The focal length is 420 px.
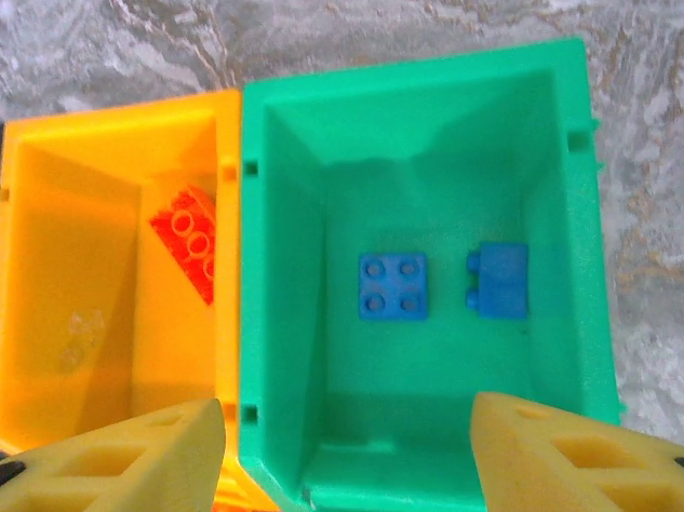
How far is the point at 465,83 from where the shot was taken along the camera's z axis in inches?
5.64

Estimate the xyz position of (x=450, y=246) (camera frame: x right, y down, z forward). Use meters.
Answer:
(0.054, -0.005, 0.210)

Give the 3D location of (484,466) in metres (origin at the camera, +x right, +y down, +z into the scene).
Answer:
(0.029, 0.043, 0.086)

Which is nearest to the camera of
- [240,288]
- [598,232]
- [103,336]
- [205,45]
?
[598,232]

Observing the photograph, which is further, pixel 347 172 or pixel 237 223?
pixel 347 172

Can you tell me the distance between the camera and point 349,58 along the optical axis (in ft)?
0.779

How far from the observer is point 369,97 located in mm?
153

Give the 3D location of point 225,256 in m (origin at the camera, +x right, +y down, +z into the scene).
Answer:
(-0.044, 0.000, 0.158)

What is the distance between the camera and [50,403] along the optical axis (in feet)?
0.652

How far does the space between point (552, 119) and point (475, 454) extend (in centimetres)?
10.8

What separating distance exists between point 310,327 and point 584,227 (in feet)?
0.392

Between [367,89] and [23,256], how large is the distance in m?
0.170

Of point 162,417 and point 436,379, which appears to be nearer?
point 162,417

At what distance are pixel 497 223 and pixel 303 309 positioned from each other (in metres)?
0.103

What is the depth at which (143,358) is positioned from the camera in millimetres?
248

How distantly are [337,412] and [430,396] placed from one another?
4.8 cm

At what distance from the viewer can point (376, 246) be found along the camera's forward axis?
219 millimetres

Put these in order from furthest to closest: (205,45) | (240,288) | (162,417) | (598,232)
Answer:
(205,45) > (240,288) > (598,232) > (162,417)

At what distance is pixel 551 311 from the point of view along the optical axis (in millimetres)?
150

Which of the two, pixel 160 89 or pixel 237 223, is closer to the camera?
pixel 237 223

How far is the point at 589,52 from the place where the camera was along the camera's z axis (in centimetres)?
20.5

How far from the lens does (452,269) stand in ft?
0.685

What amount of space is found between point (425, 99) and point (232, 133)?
2.90 inches
